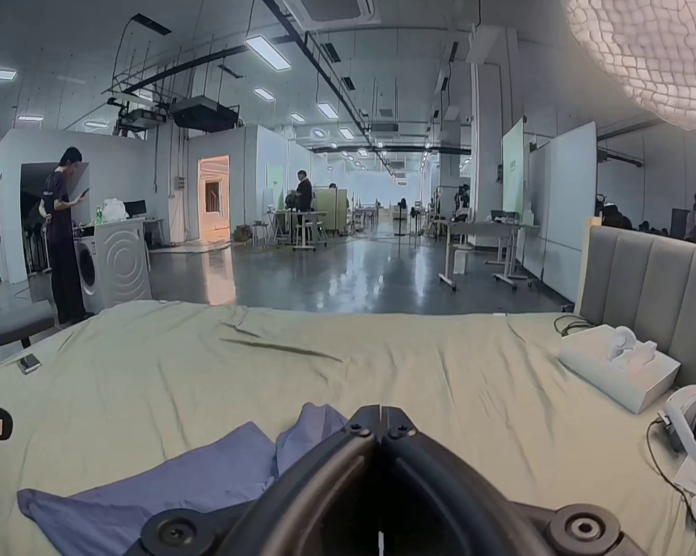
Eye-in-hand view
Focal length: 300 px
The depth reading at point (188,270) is 429 cm.
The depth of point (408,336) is 83 cm.
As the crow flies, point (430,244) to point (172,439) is 605 cm.
